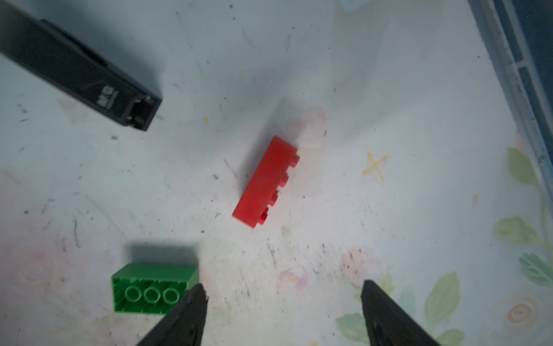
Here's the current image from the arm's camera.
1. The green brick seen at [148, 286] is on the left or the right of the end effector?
Left
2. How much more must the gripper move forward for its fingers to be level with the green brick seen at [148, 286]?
4.8 centimetres
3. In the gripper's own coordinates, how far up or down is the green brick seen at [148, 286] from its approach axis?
6.5 centimetres down
